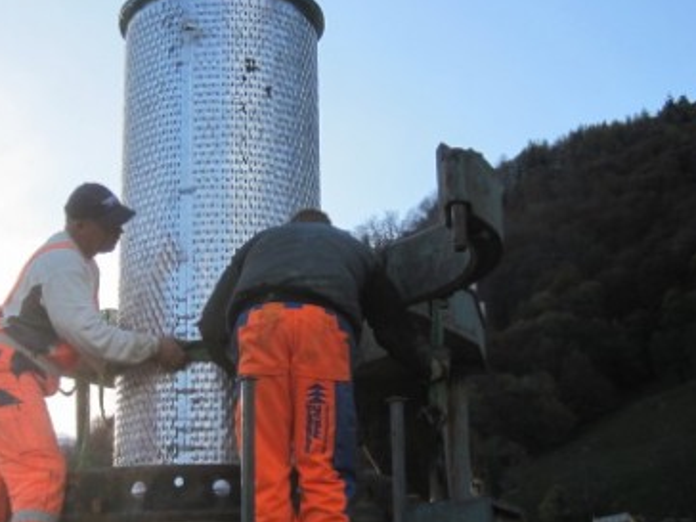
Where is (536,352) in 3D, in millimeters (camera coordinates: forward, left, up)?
(73844, -11536, -5640)

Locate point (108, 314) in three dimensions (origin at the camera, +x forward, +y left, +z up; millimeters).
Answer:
(5858, 1192, -266)

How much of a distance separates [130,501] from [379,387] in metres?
1.59

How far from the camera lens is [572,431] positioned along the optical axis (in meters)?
70.2

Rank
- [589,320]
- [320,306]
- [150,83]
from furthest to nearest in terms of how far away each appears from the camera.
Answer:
[589,320] → [150,83] → [320,306]

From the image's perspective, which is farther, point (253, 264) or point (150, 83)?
point (150, 83)

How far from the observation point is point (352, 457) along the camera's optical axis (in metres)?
4.52

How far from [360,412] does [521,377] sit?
220 feet

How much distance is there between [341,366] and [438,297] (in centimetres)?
98

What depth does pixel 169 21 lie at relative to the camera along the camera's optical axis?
584 cm

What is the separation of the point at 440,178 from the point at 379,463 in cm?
205

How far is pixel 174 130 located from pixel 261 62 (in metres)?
0.55

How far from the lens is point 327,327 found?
15.5ft

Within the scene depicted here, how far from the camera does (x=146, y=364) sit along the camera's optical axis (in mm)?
5459

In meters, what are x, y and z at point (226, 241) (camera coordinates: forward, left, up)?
(5.52, 0.56, 0.09)

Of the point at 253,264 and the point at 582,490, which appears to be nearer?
the point at 253,264

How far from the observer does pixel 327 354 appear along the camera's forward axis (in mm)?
4658

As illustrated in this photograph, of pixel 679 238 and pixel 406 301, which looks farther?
pixel 679 238

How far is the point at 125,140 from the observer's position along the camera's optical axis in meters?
5.92

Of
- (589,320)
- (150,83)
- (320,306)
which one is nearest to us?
(320,306)

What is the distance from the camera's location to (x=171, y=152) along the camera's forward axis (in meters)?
5.63

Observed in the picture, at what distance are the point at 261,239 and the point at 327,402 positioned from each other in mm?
858

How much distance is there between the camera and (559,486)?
56.0 m
